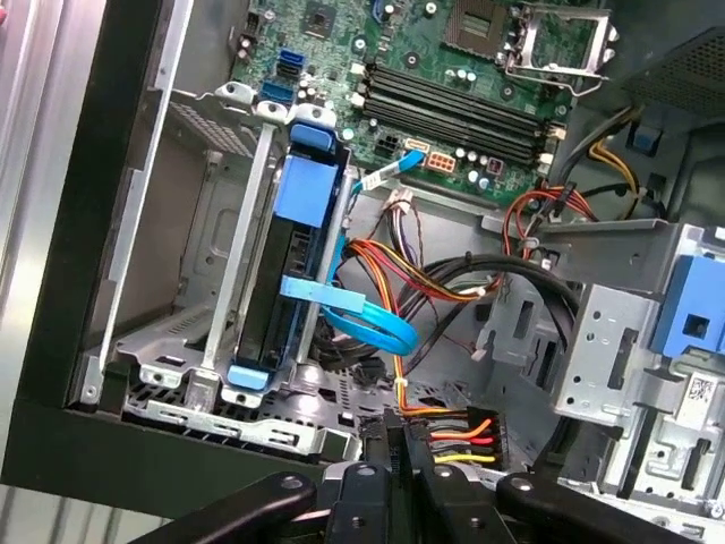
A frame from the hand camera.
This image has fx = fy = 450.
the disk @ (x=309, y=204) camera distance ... 19.3 cm
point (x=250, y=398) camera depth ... 19.6 cm
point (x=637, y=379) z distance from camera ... 20.7 cm
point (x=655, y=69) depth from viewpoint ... 27.9 cm
